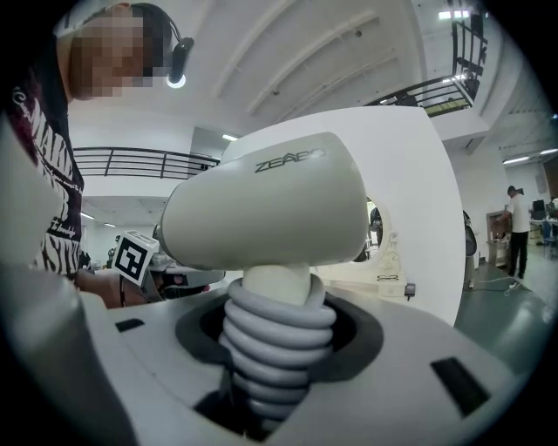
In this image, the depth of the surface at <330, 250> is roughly 6.6 cm.
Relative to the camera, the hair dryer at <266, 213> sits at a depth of 6.3 cm.
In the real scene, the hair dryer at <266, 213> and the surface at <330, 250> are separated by 3.9 cm, point to point.
